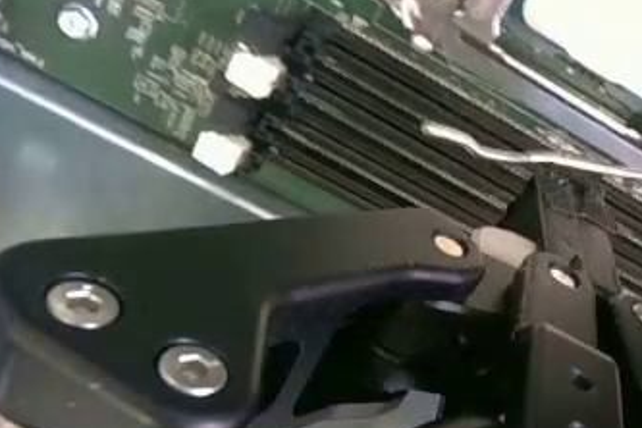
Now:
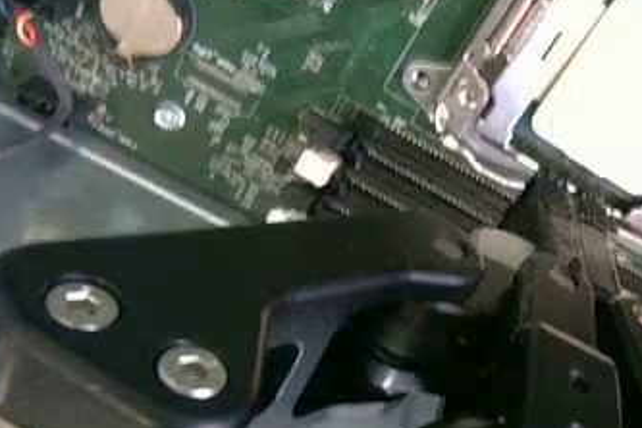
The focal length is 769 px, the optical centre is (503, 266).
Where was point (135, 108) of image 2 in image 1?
[37, 13]
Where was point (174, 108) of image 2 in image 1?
[83, 11]
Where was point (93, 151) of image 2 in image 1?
out of view
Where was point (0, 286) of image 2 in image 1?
on the gripper
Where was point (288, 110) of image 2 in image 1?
[222, 10]
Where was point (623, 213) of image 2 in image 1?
[640, 131]
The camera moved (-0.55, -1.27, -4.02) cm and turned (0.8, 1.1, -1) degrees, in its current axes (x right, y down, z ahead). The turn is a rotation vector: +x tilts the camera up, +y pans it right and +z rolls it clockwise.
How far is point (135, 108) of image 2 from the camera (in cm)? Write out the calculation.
Same point in image 1: (37, 13)
Lens distortion: too large to triangulate
Estimated depth ≈ 20.5 cm
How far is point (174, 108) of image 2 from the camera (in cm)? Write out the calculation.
Same point in image 1: (83, 11)
Lens distortion: small
With the camera's turn undone = (83, 11) rotated by (-0.8, -1.1, 1) degrees = (70, 13)
Parallax in x = 70 - 174 = -104 px
Pixels from centre = 70 - 503 = -433 px
Depth = (focal length × move right - pixels from centre × move ahead) / parallax = (769 × (-0.55) - (-433) × (-4.02)) / (-104) = (-422.95 - 1740.66) / (-104) = -2163.61 / (-104) = 20.8 cm
